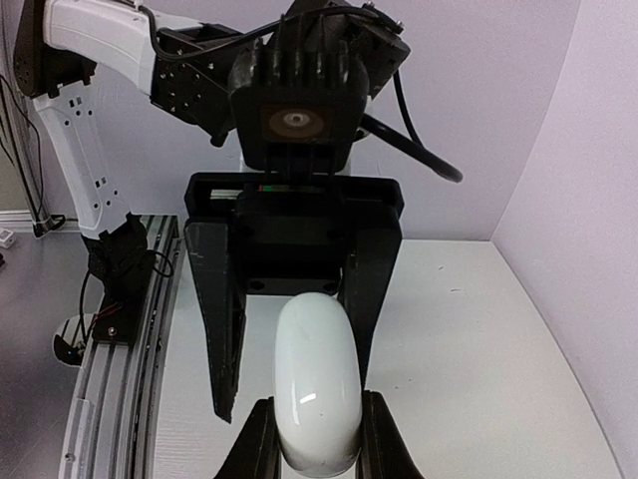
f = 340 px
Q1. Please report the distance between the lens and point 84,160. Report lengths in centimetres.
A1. I'd say 34 centimetres.

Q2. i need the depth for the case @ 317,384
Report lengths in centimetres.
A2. It's 8 centimetres away.

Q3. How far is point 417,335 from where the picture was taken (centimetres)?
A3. Point 417,335 sits about 54 centimetres away.

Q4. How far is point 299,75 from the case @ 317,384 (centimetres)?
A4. Best guess: 8 centimetres.

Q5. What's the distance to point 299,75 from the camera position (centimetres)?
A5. It's roughly 8 centimetres from the lens.

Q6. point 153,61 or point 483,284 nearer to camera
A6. It looks like point 153,61 is nearer.

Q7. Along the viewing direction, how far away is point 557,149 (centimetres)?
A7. I'd estimate 57 centimetres.

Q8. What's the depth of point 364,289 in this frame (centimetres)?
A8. It's roughly 13 centimetres from the lens.

